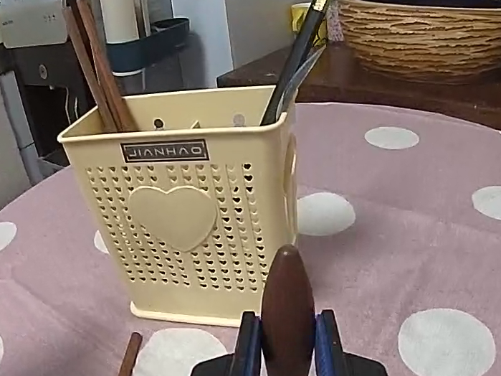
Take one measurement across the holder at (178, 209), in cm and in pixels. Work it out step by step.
Actual size ≈ 16.7 cm
Edges: (173, 92), (190, 322)
Size in pixels = sqrt((190 - 173)^2 + (322 - 92)^2) = 231 px
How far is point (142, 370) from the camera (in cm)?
28.2
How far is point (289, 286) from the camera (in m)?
0.124
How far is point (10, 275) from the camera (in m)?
0.379
